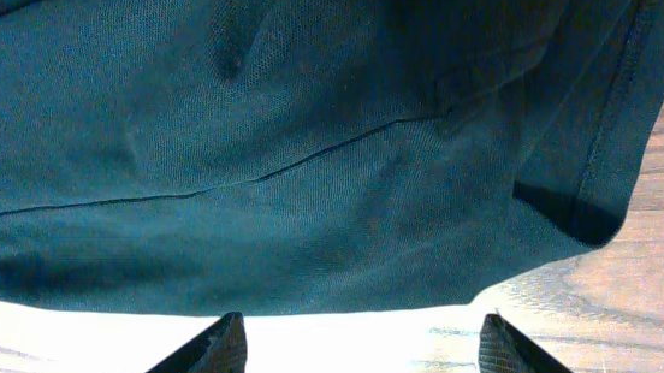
Relative to the end effector, the black garment @ column 274, row 151 falls on the left.
Seen from the hand camera, aiming at the black garment @ column 274, row 151 calls for a shift up.
In the pointing direction, the distance still to close between the jaws and the black garment @ column 274, row 151 is 6.6 cm.
